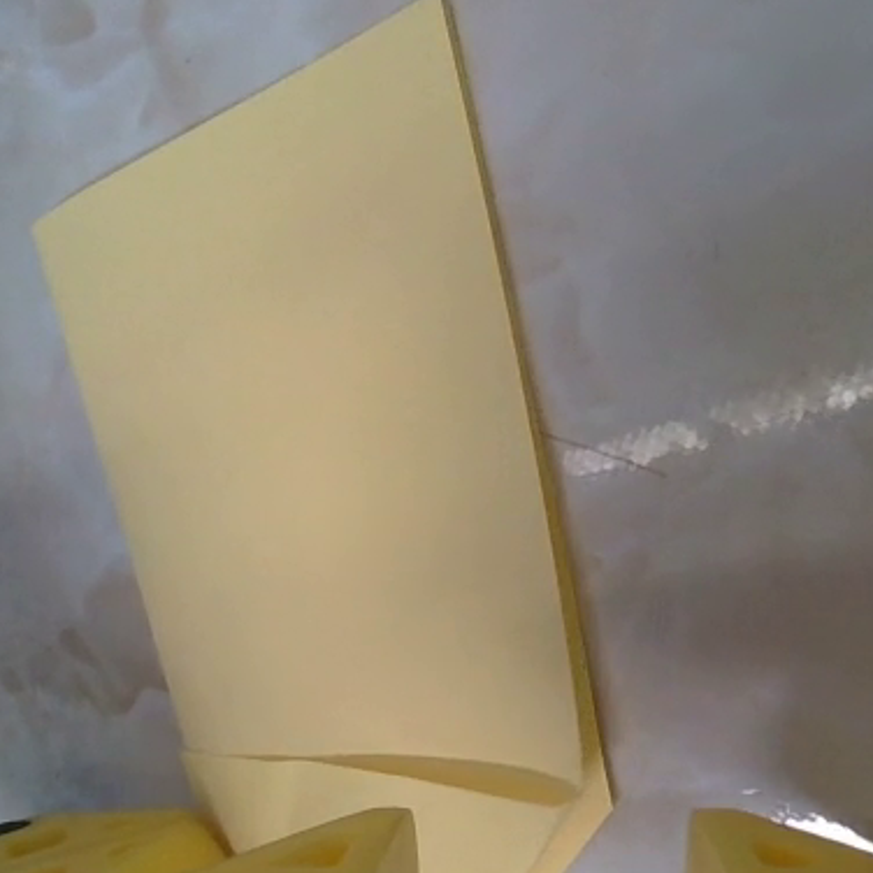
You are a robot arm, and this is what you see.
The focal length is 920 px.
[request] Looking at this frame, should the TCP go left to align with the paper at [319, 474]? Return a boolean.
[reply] true
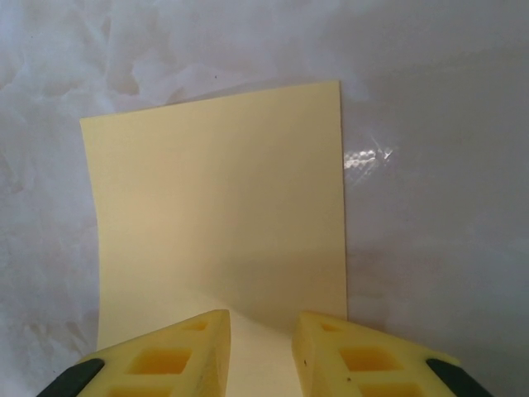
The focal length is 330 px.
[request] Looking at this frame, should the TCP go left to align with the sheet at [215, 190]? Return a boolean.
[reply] true
